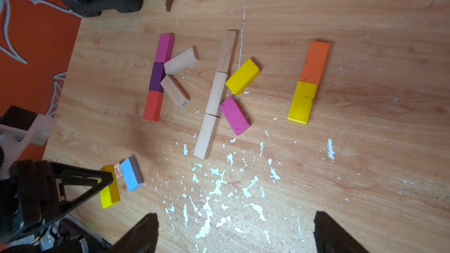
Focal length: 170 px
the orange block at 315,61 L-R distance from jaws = right: 0.119 metres
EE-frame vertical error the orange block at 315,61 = up: 0.047 metres
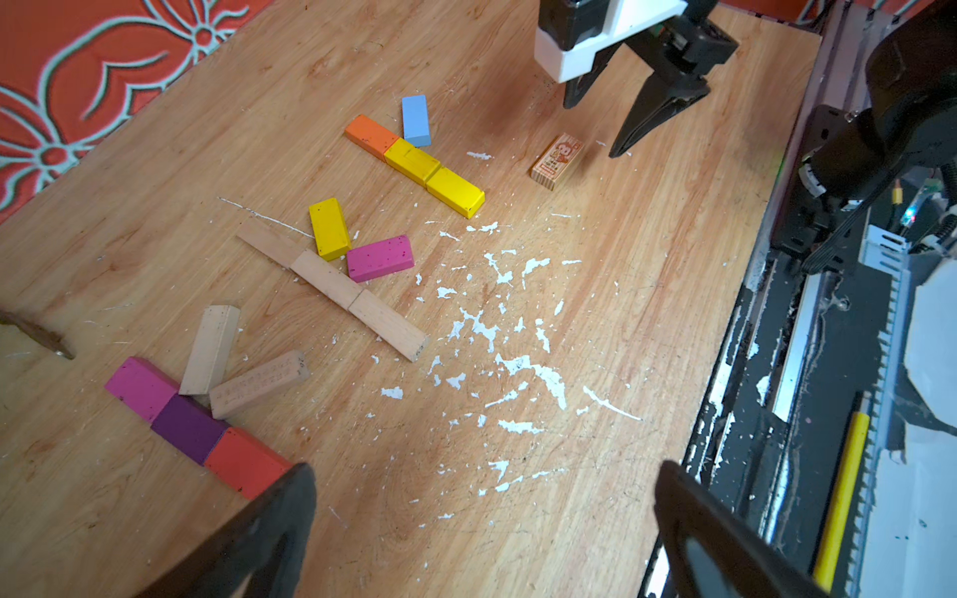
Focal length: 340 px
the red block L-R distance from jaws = left: 0.189 metres
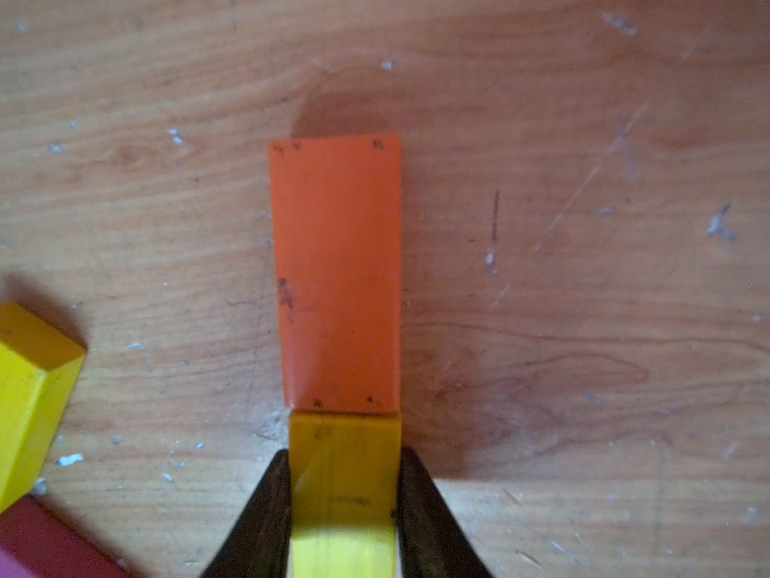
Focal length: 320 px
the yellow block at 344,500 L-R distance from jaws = left: 0.001 metres
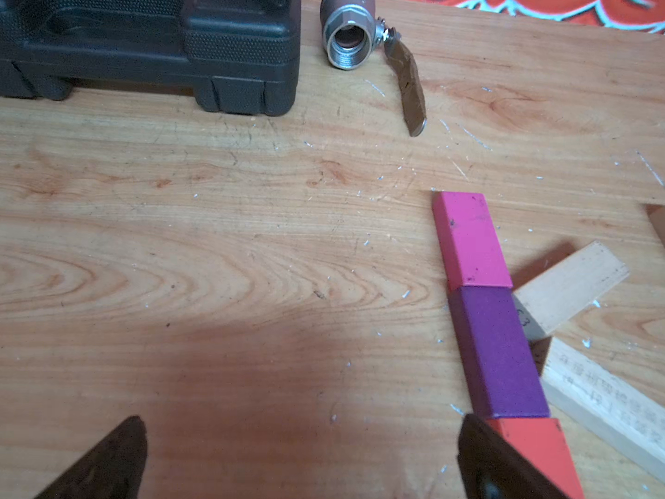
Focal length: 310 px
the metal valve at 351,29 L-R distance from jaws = right: 0.041 metres
